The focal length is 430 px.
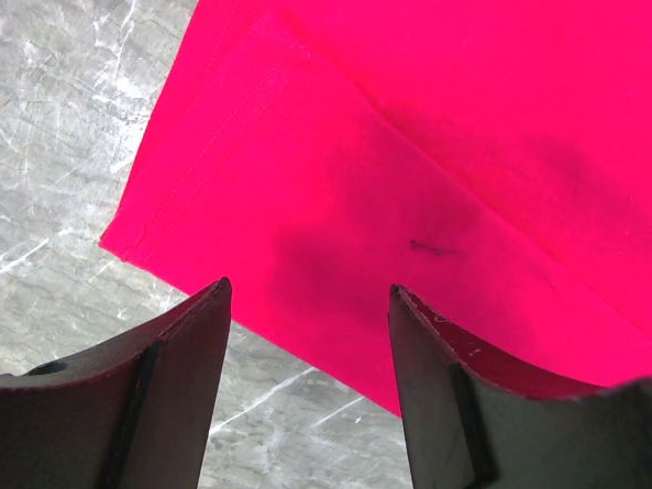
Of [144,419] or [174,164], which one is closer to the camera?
[144,419]

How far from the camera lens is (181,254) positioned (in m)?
0.198

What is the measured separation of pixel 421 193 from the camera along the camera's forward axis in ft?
0.606

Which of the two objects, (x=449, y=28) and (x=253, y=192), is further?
(x=253, y=192)

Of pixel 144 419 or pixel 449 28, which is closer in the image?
pixel 144 419

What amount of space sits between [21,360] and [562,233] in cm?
27.4

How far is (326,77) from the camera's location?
0.559ft

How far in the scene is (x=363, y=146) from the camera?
0.179 m

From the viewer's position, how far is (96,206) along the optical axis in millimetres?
193

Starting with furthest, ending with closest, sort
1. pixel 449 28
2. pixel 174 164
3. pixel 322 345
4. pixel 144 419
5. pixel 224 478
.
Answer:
pixel 224 478 > pixel 322 345 > pixel 174 164 > pixel 449 28 > pixel 144 419

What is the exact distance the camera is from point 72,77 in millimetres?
175

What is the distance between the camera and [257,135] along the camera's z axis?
0.587 feet

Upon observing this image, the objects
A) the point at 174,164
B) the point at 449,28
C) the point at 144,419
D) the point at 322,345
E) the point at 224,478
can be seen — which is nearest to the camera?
the point at 144,419

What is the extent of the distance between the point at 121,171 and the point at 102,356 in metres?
0.126

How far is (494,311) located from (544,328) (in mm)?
26

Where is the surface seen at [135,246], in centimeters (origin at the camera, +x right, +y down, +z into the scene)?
(-8.8, 0.1, 19.7)

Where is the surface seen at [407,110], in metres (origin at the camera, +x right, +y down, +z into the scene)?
(0.033, -0.054, 0.174)

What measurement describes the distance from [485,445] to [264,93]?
152mm

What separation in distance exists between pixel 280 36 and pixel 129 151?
3.17 inches

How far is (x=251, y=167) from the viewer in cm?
18.3

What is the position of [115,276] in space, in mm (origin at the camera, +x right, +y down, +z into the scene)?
(-100, 15, 204)

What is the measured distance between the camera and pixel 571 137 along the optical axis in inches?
6.91

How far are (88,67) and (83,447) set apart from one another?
163 millimetres
